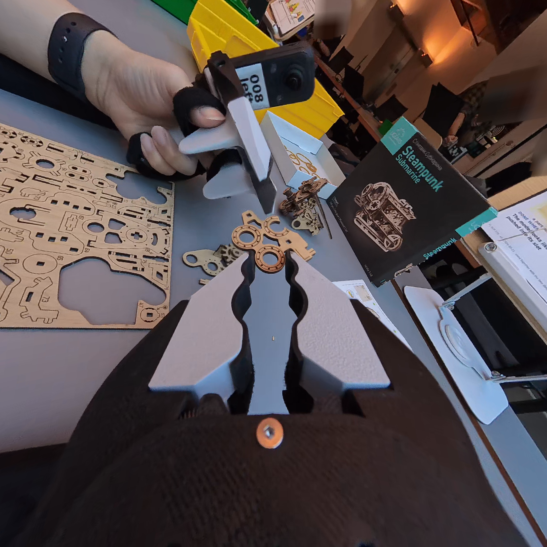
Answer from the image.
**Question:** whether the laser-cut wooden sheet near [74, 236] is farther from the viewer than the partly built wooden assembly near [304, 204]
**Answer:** no

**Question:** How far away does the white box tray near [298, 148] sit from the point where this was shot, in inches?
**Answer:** 21.3 inches

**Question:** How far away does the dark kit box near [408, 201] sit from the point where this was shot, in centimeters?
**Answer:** 33.0 centimeters

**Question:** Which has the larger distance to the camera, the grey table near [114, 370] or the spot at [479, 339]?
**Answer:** the spot at [479, 339]

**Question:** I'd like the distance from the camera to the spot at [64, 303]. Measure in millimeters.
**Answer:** 143 millimeters

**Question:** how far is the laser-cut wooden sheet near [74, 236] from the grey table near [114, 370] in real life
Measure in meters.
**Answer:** 0.147 meters

